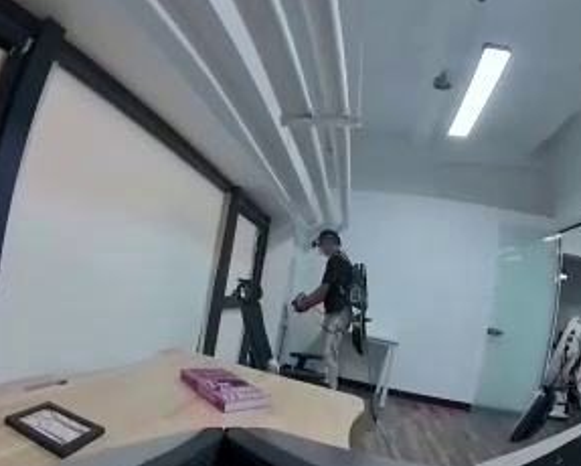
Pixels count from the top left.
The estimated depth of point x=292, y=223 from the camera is 10.9 feet.
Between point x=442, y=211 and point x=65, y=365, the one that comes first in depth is point x=65, y=365.
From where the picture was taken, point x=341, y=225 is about 13.6 feet away.
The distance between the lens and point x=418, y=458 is 6.4 feet.
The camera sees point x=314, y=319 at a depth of 12.1 feet.
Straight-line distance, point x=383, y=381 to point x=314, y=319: 3.8 feet.
